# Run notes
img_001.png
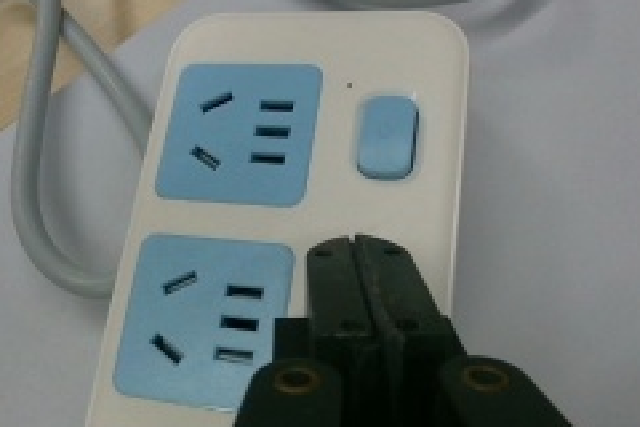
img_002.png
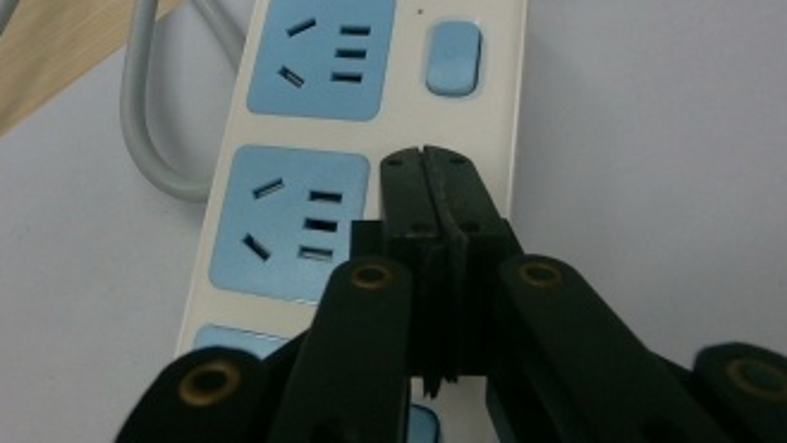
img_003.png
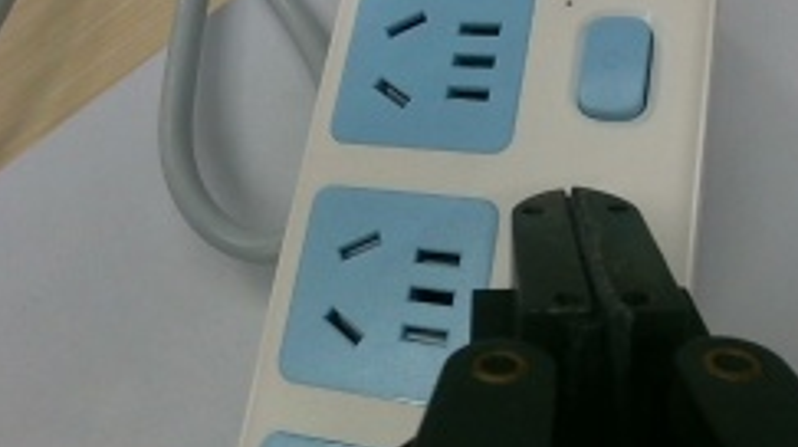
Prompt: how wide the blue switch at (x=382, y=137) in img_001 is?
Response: 12 mm.

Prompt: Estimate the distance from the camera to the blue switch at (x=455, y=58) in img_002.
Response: 119 mm.

